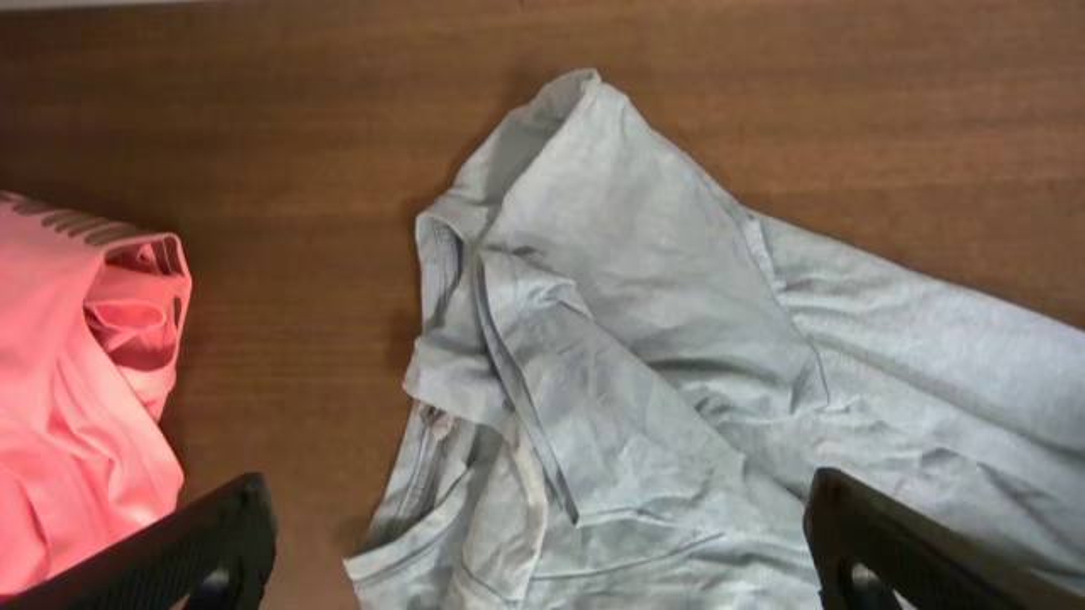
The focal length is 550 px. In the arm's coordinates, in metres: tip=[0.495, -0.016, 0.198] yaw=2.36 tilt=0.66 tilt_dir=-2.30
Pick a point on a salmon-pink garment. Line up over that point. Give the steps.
Salmon-pink garment: at (95, 285)
Spot straight below the gripper: (556, 447)
Gap right in the picture: about -0.227 m
Gap up in the picture: about 0.076 m
Picture right, in the arm's axes = (cos(yaw), sin(yaw)) = (cos(2.36), sin(2.36)) = (-0.710, 0.704)
Picture up, in the arm's axes = (-sin(yaw), cos(yaw)) = (-0.704, -0.710)
Move = gap right * picture right + gap up * picture up = -0.227 * (-0.710, 0.704) + 0.076 * (-0.704, -0.710) = (0.108, -0.214) m
Target = tip + move = (0.495, -0.016) + (0.108, -0.214) = (0.603, -0.230) m
Distance to move = sqrt(0.108^2 + (-0.214)^2) = 0.240 m
Lined up before the move (within 0.02 m)? 0.240 >= 0.02, so no
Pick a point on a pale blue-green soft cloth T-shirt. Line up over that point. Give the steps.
Pale blue-green soft cloth T-shirt: at (675, 353)
Spot straight below the gripper: (556, 447)
Gap right in the picture: about 0.062 m
Gap up in the picture: about 0.048 m
Picture right, in the arm's axes = (cos(yaw), sin(yaw)) = (cos(2.36), sin(2.36)) = (-0.710, 0.704)
Picture up, in the arm's axes = (-sin(yaw), cos(yaw)) = (-0.704, -0.710)
Move = gap right * picture right + gap up * picture up = 0.062 * (-0.710, 0.704) + 0.048 * (-0.704, -0.710) = (-0.078, 0.010) m
Target = tip + move = (0.495, -0.016) + (-0.078, 0.010) = (0.417, -0.006) m
Distance to move = sqrt((-0.078)^2 + 0.010^2) = 0.079 m
Lined up before the move (within 0.02 m)? 0.079 >= 0.02, so no
